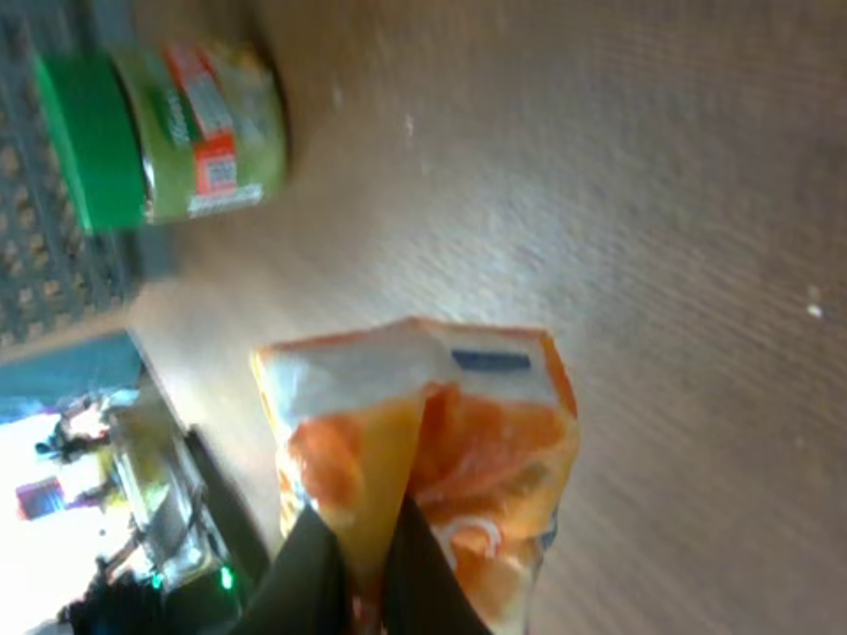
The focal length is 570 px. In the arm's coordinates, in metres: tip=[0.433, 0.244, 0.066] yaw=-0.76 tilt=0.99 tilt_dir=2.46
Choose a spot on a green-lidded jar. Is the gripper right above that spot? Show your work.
Green-lidded jar: at (163, 115)
Where the gripper would land: (633, 384)
Error right in the picture ~ -0.165 m
Error up in the picture ~ 0.040 m
Picture right, in the arm's axes = (cos(yaw), sin(yaw)) = (cos(-0.76), sin(-0.76)) = (0.725, -0.689)
Picture up, in the arm's axes = (-sin(yaw), cos(yaw)) = (0.689, 0.725)
Move = error right * picture right + error up * picture up = -0.165 * (0.725, -0.689) + 0.040 * (0.689, 0.725) = (-0.092, 0.143) m
New position = tip + move = (0.433, 0.244) + (-0.092, 0.143) = (0.341, 0.387) m
Distance to move = sqrt((-0.092)**2 + 0.143**2) = 0.170 m
Lined up (within 0.02 m)? 0.170 >= 0.02, so no
